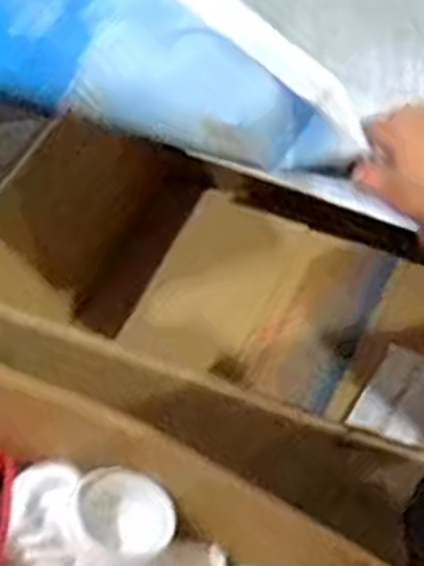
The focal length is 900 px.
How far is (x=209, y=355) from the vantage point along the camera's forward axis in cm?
110.9

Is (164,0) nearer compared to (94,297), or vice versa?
(164,0)

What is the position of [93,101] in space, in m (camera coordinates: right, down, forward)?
(-0.080, -0.121, 0.635)

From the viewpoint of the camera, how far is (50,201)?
115.3 cm

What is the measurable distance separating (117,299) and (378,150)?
0.690 m

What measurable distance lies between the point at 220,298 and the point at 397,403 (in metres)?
0.263

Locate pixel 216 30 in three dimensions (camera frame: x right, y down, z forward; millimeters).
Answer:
(3, -160, 601)

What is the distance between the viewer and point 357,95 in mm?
751

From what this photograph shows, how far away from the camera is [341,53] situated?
0.734 m

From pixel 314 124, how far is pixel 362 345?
55.5cm

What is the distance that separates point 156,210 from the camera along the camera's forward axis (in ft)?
3.961

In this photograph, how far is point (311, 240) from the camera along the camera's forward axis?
3.816 ft

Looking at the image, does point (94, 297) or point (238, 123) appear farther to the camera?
point (94, 297)

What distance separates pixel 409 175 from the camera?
571 mm

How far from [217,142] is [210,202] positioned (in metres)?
0.578

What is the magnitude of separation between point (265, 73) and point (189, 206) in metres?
0.621

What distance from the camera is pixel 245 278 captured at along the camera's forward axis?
3.781ft

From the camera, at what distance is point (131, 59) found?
619 mm

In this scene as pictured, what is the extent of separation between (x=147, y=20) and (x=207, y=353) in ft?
1.809

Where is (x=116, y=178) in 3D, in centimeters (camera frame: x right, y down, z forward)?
(-12.1, -13.0, 117.7)
